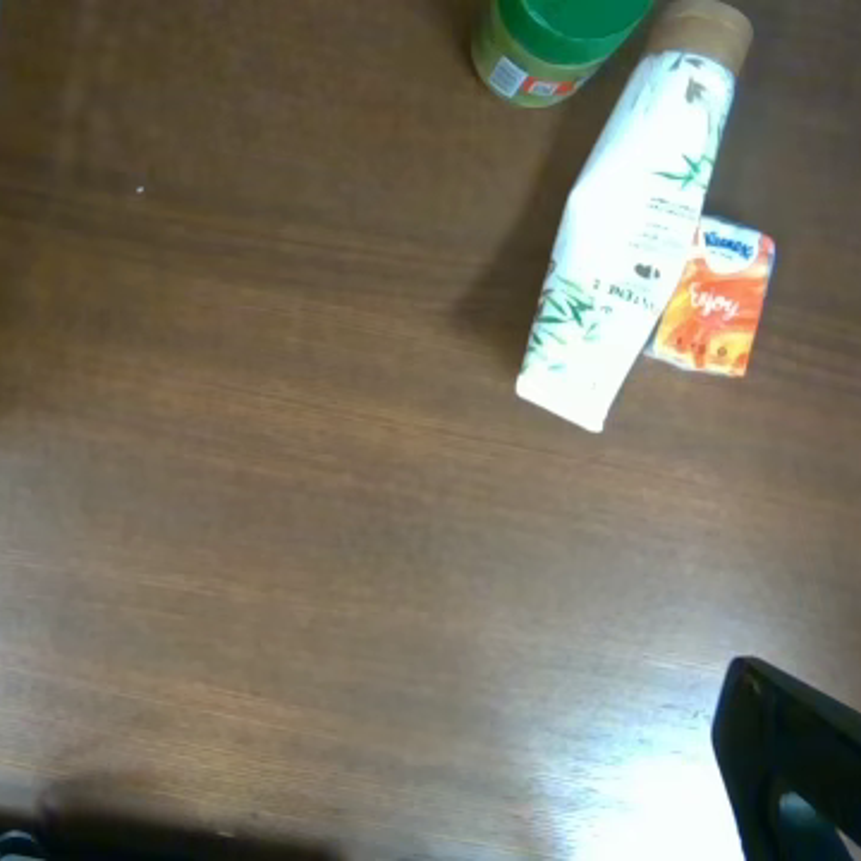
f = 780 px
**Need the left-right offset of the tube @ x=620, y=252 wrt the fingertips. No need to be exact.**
Right by 0.14 m

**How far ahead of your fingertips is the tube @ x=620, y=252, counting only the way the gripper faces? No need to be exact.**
0.32 m

